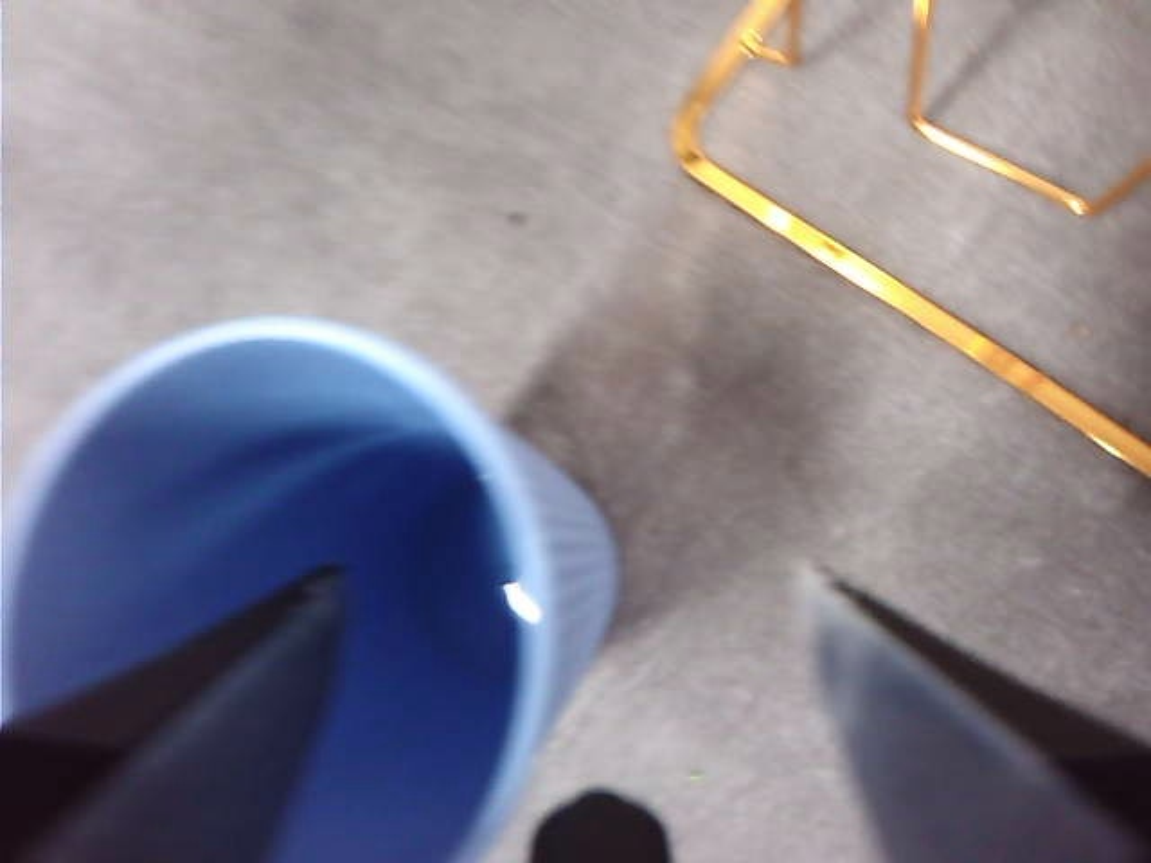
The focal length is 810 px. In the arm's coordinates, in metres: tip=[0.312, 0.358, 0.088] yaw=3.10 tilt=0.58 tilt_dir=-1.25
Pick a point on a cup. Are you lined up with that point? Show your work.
Cup: at (268, 538)
Where the gripper would land: (589, 585)
Offset right in the image ≈ -0.065 m
Offset up in the image ≈ 0.007 m
Image right, in the arm's axes = (cos(yaw), sin(yaw)) = (cos(3.10), sin(3.10)) = (-0.999, 0.042)
Image up, in the arm's axes = (-sin(yaw), cos(yaw)) = (-0.042, -0.999)
Move = offset right × image right + offset up × image up = -0.065 × (-0.999, 0.042) + 0.007 × (-0.042, -0.999) = (0.065, -0.010) m
Target = tip + move = (0.312, 0.358) + (0.065, -0.010) = (0.377, 0.348) m
Length of the move = √(0.065² + (-0.010)²) = 0.066 m
Lined up (within 0.02 m)? 0.066 ≥ 0.02, so no
